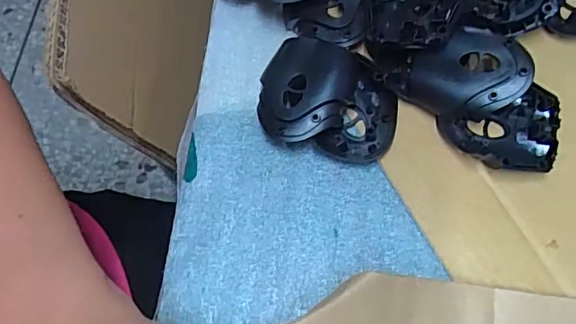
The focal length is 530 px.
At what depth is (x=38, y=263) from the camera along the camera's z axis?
225 mm

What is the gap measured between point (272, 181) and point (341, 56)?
3.03 inches

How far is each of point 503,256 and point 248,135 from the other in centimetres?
14.6

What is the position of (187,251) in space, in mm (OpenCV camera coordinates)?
(-52, 45, 272)

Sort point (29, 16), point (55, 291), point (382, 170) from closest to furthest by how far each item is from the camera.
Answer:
point (55, 291) < point (382, 170) < point (29, 16)

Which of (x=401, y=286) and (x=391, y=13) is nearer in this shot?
(x=401, y=286)

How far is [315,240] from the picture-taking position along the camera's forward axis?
0.271 metres

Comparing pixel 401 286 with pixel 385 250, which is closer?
pixel 401 286

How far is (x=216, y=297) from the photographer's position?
0.262 m

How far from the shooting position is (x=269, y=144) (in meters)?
0.292

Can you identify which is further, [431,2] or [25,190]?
[431,2]

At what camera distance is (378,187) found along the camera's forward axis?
0.279 metres

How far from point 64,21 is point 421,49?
0.198 m

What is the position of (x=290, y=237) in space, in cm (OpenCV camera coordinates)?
(0.2, 3.9, 27.1)

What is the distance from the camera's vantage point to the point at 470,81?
0.877 ft

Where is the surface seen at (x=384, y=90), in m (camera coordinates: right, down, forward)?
(0.053, -0.039, 0.286)

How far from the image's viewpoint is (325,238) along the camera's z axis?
0.887 feet

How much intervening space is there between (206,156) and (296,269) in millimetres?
79

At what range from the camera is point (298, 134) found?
0.275 m

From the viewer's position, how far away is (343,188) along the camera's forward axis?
27.9 cm

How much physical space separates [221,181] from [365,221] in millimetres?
79

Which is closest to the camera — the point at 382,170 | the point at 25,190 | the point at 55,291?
the point at 55,291

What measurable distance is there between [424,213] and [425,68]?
76 millimetres
